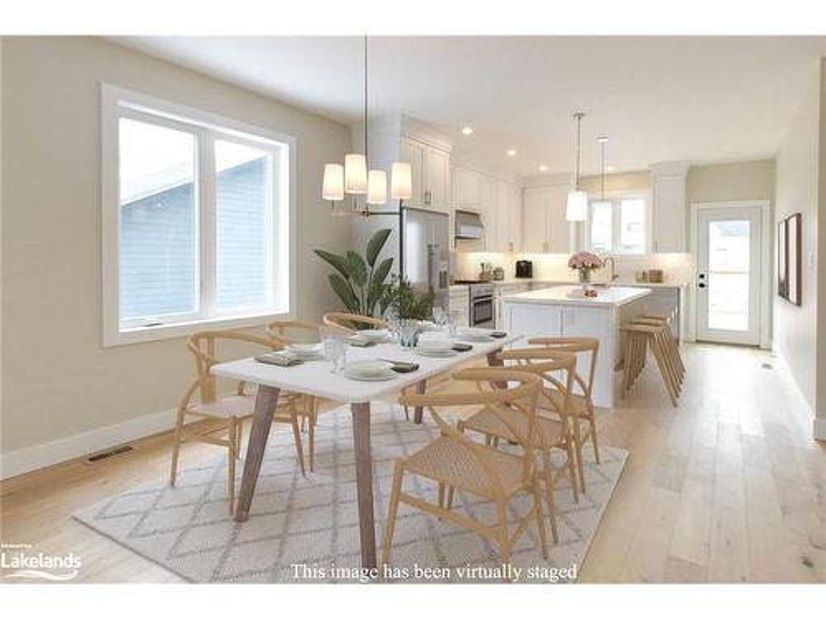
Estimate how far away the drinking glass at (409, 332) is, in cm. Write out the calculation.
Endpoints: (410, 319), (410, 348)
Actual span ≈ 15.7 cm
Span in the image = 348 − 319 = 29 px
Focal length ≈ 510 px
Distance from the camera = focal length × actual span ÷ span in the image = 510 × 15.7 ÷ 29 = 276.1 cm
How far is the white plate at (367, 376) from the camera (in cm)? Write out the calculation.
Endpoints: (345, 376), (395, 376)
Actual span ≈ 20.6 cm
Span in the image = 395 − 345 = 50 px
Distance from the camera = focal length × actual span ÷ span in the image = 510 × 20.6 ÷ 50 = 210.1 cm
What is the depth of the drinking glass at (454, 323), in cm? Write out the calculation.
Endpoints: (454, 309), (453, 337)
Actual span ≈ 16.7 cm
Span in the image = √((454 − 453)² + (337 − 309)²) = 28 px
Distance from the camera = focal length × actual span ÷ span in the image = 510 × 16.7 ÷ 28 = 304.2 cm
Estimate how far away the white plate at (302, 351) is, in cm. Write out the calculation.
Endpoints: (286, 349), (322, 350)
Actual span ≈ 18.3 cm
Span in the image = √((322 − 286)² + (350 − 349)²) = 36 px
Distance from the camera = focal length × actual span ÷ span in the image = 510 × 18.3 ÷ 36 = 259.2 cm
